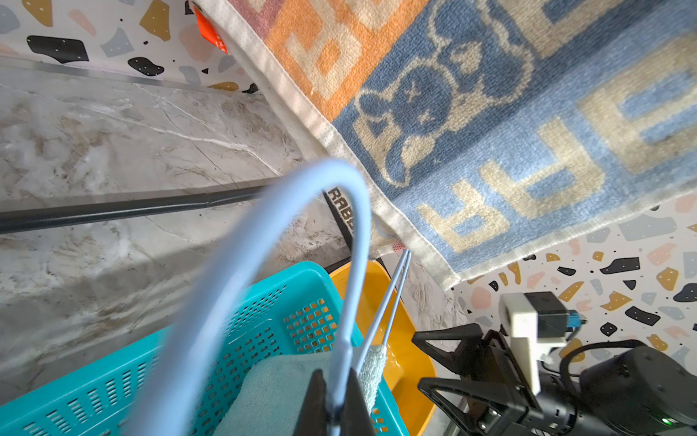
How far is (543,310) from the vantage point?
0.837ft

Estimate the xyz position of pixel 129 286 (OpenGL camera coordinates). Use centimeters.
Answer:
(-24.3, -7.1, -28.3)

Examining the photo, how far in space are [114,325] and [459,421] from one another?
14.56 inches

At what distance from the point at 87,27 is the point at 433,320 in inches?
29.02

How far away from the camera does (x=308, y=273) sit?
0.318 meters

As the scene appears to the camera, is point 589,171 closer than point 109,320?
Yes

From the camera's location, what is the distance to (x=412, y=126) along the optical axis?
0.499ft

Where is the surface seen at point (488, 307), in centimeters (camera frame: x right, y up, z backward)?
(36.4, -22.1, -73.6)

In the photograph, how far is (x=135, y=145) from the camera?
1.159 feet

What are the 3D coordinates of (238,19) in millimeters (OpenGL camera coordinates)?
(-70, 117, -171)

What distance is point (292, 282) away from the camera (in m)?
0.309

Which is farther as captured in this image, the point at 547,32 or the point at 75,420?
the point at 75,420

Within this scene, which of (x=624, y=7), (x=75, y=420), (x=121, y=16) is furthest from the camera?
(x=121, y=16)

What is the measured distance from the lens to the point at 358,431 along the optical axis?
6.5 cm

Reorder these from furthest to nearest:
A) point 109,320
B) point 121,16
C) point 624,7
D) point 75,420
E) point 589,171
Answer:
point 121,16, point 109,320, point 75,420, point 589,171, point 624,7

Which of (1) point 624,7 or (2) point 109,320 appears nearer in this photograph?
(1) point 624,7

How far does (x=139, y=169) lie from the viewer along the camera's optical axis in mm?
342

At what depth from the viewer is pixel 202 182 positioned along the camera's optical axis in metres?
0.393

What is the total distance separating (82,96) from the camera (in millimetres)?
336

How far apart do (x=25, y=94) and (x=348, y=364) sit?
1.538ft

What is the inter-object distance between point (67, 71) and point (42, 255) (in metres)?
0.244

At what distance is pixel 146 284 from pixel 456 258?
1.066ft

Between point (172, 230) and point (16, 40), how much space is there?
0.261 meters
